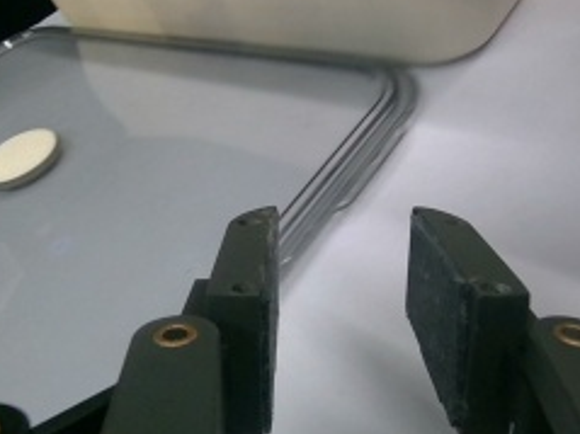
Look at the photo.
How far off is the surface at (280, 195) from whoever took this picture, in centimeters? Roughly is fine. I'd say 17cm.
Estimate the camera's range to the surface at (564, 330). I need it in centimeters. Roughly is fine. Close to 7cm.
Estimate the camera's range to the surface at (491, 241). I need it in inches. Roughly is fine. 5in from the camera.
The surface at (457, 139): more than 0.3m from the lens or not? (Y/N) N
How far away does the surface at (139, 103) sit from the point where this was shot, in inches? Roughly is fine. Close to 10in.
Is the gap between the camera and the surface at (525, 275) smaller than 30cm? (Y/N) Y
